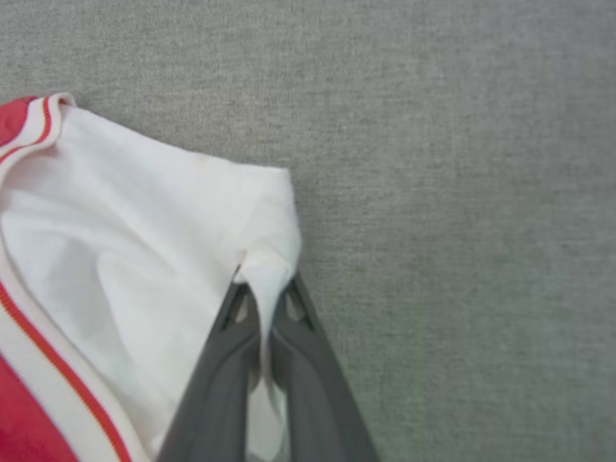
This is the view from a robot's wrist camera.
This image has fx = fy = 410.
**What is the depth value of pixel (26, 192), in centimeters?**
12.2 centimeters.

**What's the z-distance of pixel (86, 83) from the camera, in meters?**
0.151 meters.

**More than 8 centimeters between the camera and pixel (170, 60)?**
Yes.

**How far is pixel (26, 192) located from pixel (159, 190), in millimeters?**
43 millimeters.

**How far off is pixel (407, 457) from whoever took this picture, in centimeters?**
12.3 centimeters.

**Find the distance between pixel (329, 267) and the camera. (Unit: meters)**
0.131 meters.

